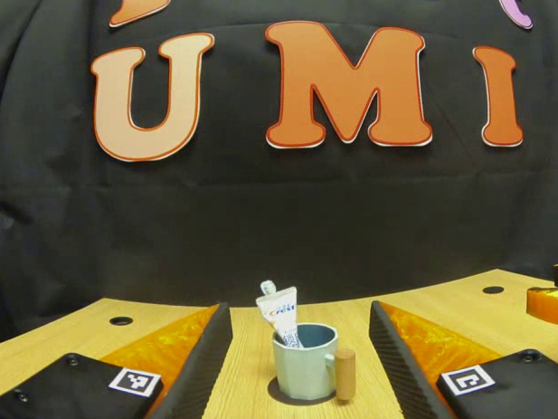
How much distance separates the camera from the spot at (130, 324)? [centimeters] Digits only.
Answer:
54.7
How far is the spot at (504, 42) from where the picture was taken? [centimeters] Digits only.
Answer:
52.2
please estimate depth for the spot at (450, 59)
[centimeters] Digits only.
Answer:
54.6
How far does the spot at (380, 395) lie from the point of view of this shot? [centimeters] Digits only.
Answer:
31.4
How far does the spot at (413, 248) lie from the point of view of this shot? [centimeters] Digits only.
Answer:
64.8
Checking: how far is the spot at (108, 214) from the spot at (504, 42)? [centimeters] Digits only.
Answer:
122.1
depth of the spot at (108, 214)
[centimeters] Digits only.
Answer:
61.4
